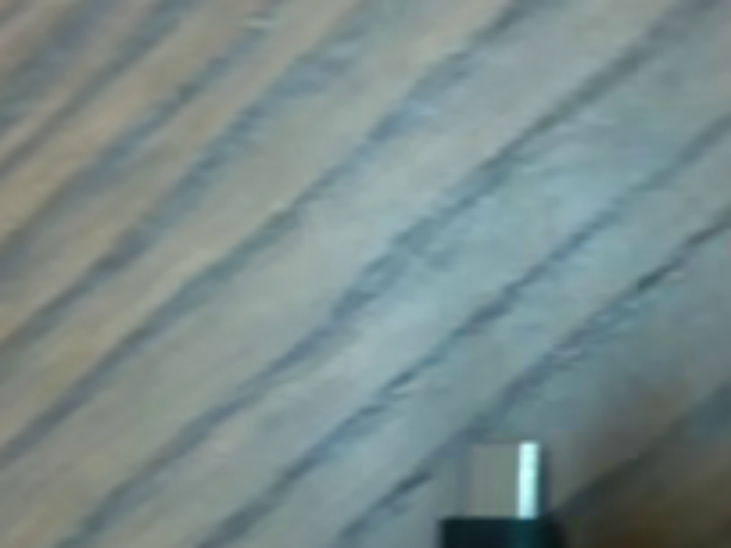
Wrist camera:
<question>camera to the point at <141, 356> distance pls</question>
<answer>119 millimetres</answer>
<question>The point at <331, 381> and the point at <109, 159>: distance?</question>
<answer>34 millimetres</answer>
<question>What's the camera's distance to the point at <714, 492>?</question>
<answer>105 millimetres</answer>
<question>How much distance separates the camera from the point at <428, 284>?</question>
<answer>114 millimetres</answer>
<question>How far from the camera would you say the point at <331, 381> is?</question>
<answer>114 millimetres</answer>
